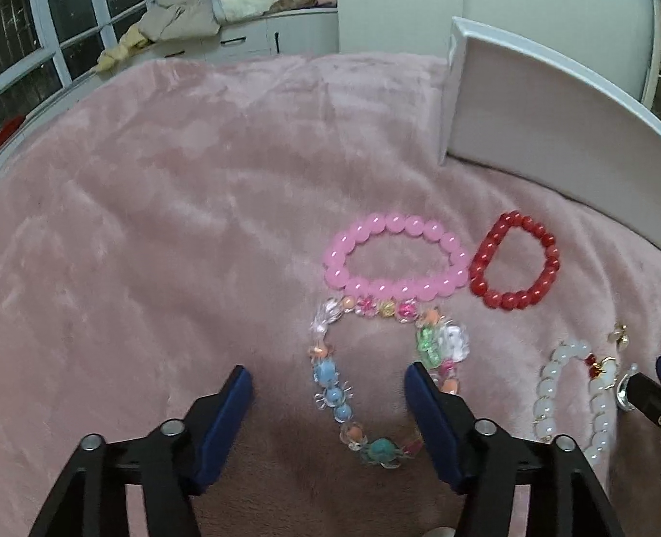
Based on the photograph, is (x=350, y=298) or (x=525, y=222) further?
(x=525, y=222)

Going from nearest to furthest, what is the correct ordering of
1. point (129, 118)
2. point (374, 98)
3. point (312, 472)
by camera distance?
1. point (312, 472)
2. point (374, 98)
3. point (129, 118)

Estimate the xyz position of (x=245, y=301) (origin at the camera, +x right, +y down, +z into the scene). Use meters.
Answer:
(-0.041, 0.016, 0.139)

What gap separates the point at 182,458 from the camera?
6.0cm

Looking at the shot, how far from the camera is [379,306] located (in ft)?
0.460

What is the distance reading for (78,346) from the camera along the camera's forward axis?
12.0 centimetres

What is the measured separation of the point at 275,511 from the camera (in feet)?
0.280

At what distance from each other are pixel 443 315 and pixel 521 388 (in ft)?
0.182

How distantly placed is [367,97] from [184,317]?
0.841 ft

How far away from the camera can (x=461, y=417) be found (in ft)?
0.247

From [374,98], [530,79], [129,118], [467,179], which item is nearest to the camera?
[530,79]

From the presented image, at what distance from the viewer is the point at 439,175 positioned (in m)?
0.193

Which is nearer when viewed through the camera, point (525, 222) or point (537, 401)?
point (537, 401)

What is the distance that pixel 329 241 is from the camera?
0.533 ft

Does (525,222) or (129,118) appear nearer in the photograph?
(525,222)

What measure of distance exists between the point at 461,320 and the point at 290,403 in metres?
0.091

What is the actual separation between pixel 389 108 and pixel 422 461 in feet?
0.890

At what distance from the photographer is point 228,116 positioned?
250 millimetres

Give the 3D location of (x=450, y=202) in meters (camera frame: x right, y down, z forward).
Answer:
(0.078, -0.044, 0.179)

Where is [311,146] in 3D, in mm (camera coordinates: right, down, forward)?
(-14, -92, 211)

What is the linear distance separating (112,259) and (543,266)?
0.899 ft

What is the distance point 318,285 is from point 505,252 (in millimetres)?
116

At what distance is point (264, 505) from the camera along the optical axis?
0.086m
